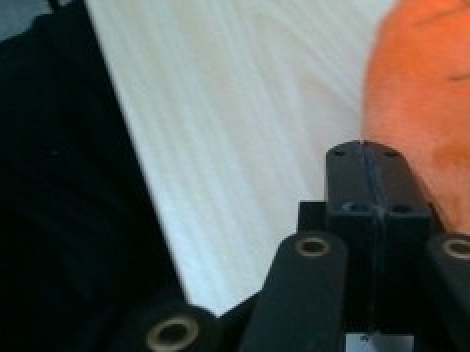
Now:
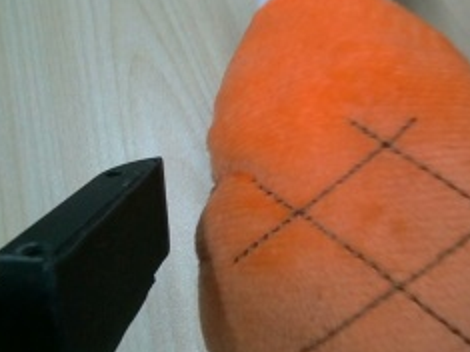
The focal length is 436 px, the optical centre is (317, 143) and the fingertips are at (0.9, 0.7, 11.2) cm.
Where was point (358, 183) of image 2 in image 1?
out of view
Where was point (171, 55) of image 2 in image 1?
[289, 11]
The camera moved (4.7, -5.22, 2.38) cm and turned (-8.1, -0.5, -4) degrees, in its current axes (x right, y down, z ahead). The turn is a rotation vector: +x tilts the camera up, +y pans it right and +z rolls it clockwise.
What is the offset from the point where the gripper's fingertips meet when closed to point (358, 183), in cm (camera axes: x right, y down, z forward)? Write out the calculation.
Match in image 1: out of view, so can't triangulate
Depth by eye ≈ 8.0 cm
Right of the camera = (x − centre x) × depth ÷ focal length = (358 − 317) × 8.0 ÷ 436 = 0.8 cm
Down from the camera = (y − centre y) × depth ÷ focal length = (183 − 143) × 8.0 ÷ 436 = 0.7 cm
From the fingertips = (right, down, depth) − fingertips = (0.8, 0.7, 8.0) − (0.9, 0.7, 11.2) = (-0.1, 0.0, -3.2) cm
Between the fingers? maybe
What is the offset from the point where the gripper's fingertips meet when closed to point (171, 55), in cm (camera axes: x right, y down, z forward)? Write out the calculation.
Match in image 1: (289, 11)
Lens distortion: small
With the camera's turn undone = (289, 11) rotated by (8.1, 0.5, 4) degrees = (303, -61)
Shift in x = 303 − 171 = 132 px
Pixels from centre = 303 − 317 = -14 px
Depth = (focal length × move right − pixels from centre × move ahead) ÷ shift = (436 × 4.7 − (-14) × 2.38) ÷ 132 = (2049.2 − (-33.32)) ÷ 132 = 2082.52 ÷ 132 = 15.8 cm
Right of the camera = (x − centre x) × depth ÷ focal length = (171 − 317) × 15.8 ÷ 436 = -5.3 cm
Down from the camera = (y − centre y) × depth ÷ focal length = (55 − 143) × 15.8 ÷ 436 = -3.2 cm
From the fingertips = (right, down, depth) − fingertips = (-5.3, -3.2, 15.8) − (0.9, 0.7, 11.2) = (-6.2, -3.9, 4.6) cm
Between the fingers? no
